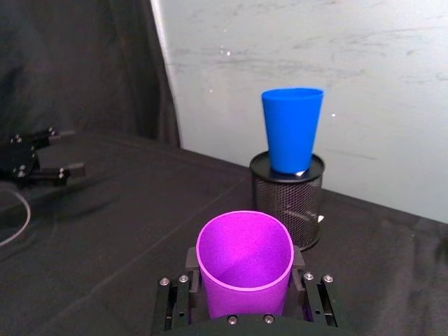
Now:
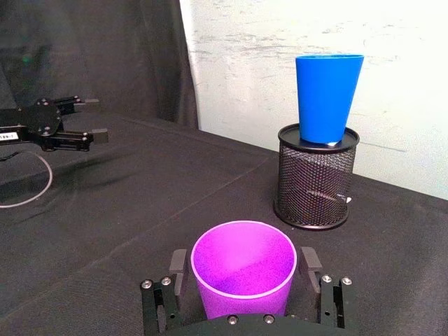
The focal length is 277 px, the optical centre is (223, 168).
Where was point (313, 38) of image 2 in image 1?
[285, 53]
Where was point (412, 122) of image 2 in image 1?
[381, 131]
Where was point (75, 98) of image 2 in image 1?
[50, 131]
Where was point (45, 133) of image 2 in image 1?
[21, 173]
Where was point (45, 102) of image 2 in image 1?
[19, 138]
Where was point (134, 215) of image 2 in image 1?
[116, 247]
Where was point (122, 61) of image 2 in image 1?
[98, 78]
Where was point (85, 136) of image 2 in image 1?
[61, 172]
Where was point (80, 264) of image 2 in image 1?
[62, 305]
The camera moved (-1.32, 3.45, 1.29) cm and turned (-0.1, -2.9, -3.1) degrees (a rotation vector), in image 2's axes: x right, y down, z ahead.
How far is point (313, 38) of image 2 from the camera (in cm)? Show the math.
Same point in image 1: (285, 53)
Lens distortion: small
Corrected for the turn = (285, 53) rotated by (0.1, 2.9, 3.1) degrees = (306, 55)
Shift in y = 55 − 38 = 17 px
Pixels from centre = 55 − 168 = -113 px
Depth = (focal length × move down − pixels from centre × move ahead) / shift = (277 × 3.45 − (-113) × 1.29) / 17 = (955.65 − (-145.77)) / 17 = 1101.42 / 17 = 64.8 cm
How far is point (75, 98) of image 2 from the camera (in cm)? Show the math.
Same point in image 1: (50, 131)
Lens distortion: small
Corrected for the turn = (50, 131) rotated by (0.1, 2.9, 3.1) degrees = (71, 123)
Shift in y = 123 − 98 = 25 px
Pixels from centre = 123 − 168 = -45 px
Depth = (focal length × move down − pixels from centre × move ahead) / shift = (277 × 3.45 − (-45) × 1.29) / 25 = (955.65 − (-58.05)) / 25 = 1013.7 / 25 = 40.5 cm
